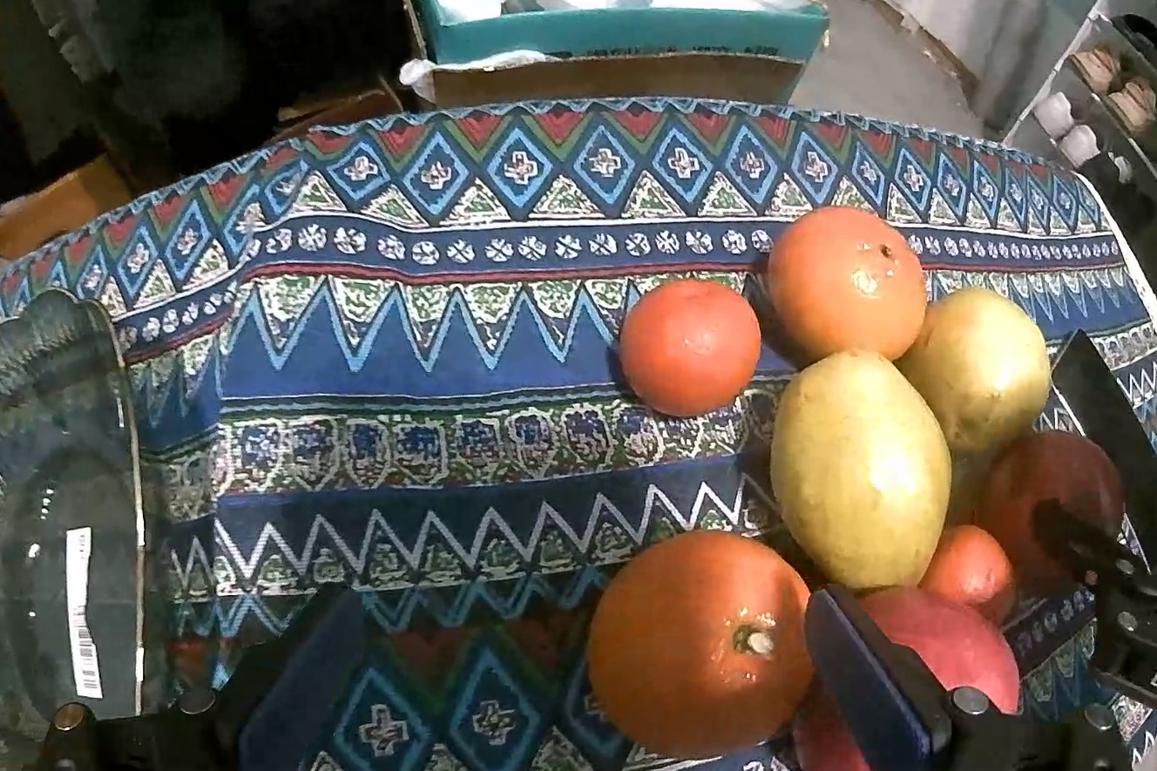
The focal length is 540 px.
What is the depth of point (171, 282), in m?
0.19
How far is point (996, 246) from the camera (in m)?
0.24
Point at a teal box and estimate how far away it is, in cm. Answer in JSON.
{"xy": [742, 34], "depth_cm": 34.4}
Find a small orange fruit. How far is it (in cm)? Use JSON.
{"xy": [689, 341], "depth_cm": 15.6}
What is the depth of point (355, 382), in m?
0.16
